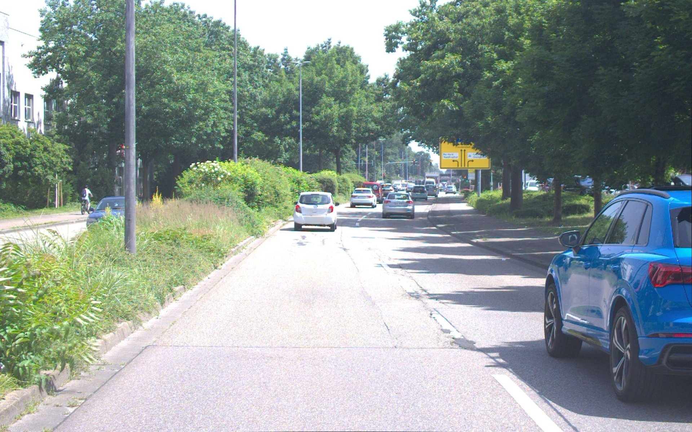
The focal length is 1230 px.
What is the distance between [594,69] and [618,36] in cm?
189

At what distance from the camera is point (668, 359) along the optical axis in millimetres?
8242

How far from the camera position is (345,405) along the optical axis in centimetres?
916

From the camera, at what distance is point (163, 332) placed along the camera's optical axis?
1375 centimetres

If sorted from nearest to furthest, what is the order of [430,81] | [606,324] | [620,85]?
[606,324]
[620,85]
[430,81]

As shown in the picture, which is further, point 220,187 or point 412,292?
point 220,187

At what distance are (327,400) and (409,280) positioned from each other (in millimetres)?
14031

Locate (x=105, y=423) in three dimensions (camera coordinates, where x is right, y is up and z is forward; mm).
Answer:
(-1596, -1415, 8276)

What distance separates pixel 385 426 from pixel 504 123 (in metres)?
38.0

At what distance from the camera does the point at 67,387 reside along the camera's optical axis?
9.53 metres

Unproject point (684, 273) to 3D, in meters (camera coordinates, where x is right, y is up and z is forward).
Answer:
(2.21, -0.40, 7.99)

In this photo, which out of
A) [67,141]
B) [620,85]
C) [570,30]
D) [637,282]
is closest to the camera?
[637,282]

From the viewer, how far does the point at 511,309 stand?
57.8ft

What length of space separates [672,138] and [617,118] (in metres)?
1.69

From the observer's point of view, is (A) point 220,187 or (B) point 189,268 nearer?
(B) point 189,268

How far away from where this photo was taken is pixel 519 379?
10.5m

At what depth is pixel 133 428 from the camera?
811 centimetres

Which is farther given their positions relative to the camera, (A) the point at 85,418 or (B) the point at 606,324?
(B) the point at 606,324

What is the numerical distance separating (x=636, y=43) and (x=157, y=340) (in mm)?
16447

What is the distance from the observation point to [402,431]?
811cm

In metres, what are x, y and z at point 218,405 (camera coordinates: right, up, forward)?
(-0.92, -1.41, 9.00)

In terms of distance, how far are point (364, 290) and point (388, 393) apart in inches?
420

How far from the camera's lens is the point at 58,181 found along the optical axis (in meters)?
70.2
